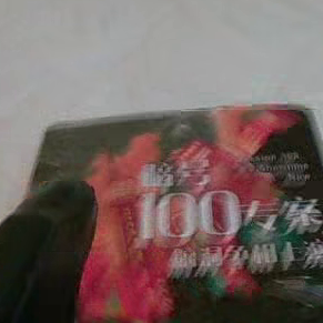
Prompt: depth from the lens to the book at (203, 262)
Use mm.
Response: 152 mm

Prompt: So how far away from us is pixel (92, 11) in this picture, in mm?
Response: 366 mm

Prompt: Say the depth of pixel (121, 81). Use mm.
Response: 293 mm

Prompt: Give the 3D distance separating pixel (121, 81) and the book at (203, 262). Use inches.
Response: 6.7 in

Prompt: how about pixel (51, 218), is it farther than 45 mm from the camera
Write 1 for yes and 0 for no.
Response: 1

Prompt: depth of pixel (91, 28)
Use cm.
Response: 34.6 cm

